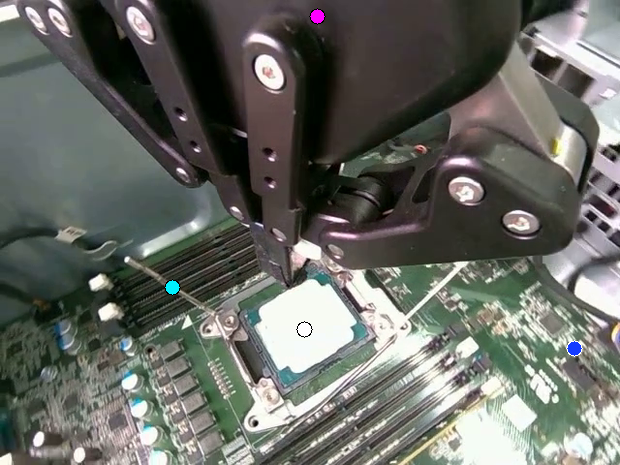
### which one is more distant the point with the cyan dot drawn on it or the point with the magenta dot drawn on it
point with the cyan dot drawn on it

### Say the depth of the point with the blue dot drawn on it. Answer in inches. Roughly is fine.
8

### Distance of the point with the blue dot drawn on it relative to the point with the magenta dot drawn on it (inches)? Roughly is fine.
9

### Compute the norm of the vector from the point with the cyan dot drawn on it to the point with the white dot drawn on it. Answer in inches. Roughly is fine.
3

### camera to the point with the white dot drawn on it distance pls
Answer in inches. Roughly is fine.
8

